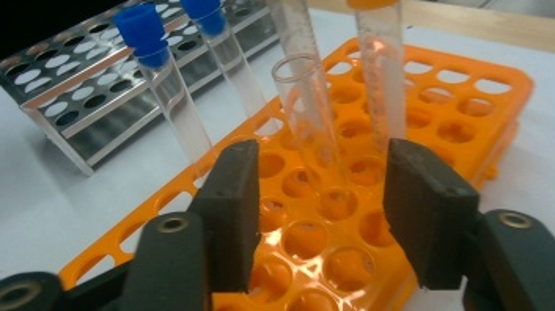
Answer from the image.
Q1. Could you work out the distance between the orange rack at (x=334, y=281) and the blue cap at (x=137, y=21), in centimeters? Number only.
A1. 11.9

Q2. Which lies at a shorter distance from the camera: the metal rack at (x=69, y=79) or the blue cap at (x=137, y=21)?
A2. blue cap

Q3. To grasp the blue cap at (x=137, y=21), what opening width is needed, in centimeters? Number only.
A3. 1.4

